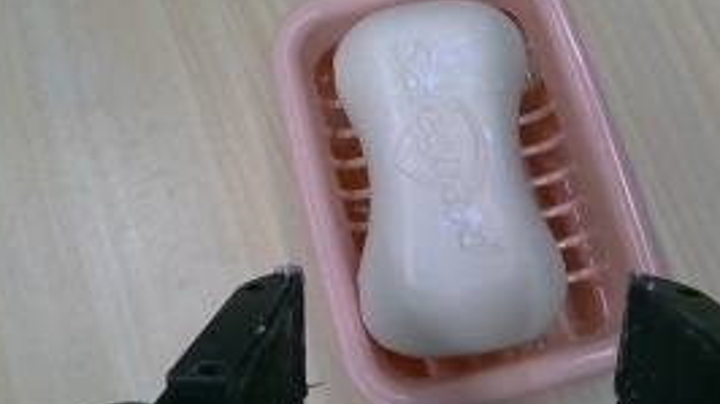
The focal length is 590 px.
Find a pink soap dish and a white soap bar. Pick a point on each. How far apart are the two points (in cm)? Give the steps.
Pink soap dish: at (420, 389), depth: about 14.5 cm
White soap bar: at (464, 269), depth: about 13.4 cm
Offset across the image: about 3.1 cm
Depth offset = 14.5 - 13.4 = 1.1 cm
Distance = sqrt(offset across the image^2 + depth offset^2) = sqrt(3.1^2 + 1.1^2) = 3.3 cm
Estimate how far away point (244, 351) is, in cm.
7.2
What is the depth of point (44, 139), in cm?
19.7
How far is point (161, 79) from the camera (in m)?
0.20
